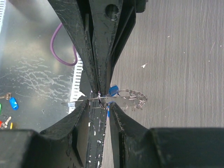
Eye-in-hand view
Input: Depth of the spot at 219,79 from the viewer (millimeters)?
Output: Its depth is about 456 mm.
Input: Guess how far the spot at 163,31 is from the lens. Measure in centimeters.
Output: That's 49.5 cm.
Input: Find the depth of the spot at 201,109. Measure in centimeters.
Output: About 45.0 cm from the camera.
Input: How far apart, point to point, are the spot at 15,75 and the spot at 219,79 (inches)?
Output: 26.5 in
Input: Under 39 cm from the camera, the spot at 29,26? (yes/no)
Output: no
